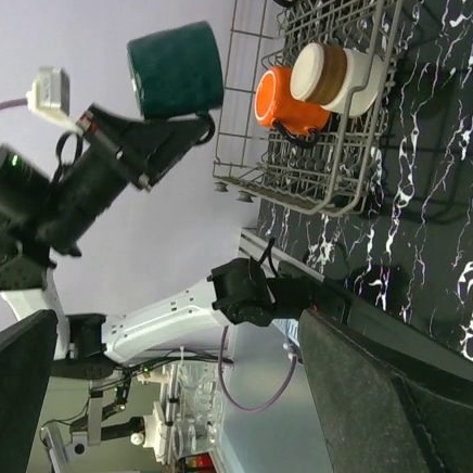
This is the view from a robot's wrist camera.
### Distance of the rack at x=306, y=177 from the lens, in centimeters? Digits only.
66.4

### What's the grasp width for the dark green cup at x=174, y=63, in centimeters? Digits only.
8.6

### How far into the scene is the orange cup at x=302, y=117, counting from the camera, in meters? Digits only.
0.590

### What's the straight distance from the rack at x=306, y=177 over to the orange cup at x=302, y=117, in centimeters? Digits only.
10.5

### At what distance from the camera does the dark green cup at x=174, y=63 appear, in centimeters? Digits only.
40.6

